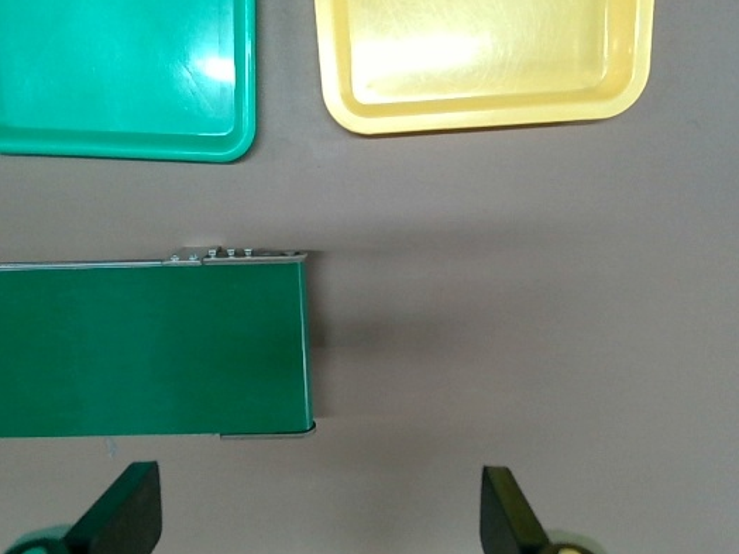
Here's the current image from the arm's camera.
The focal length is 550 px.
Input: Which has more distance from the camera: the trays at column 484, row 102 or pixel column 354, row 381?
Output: Pixel column 354, row 381
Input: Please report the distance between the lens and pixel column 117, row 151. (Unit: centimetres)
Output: 45.4 cm
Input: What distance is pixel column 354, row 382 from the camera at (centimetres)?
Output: 53.4 cm
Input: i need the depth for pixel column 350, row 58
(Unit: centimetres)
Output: 45.8 cm
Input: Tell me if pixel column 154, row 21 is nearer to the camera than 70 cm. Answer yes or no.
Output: Yes
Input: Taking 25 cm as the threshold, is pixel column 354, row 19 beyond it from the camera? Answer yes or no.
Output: Yes
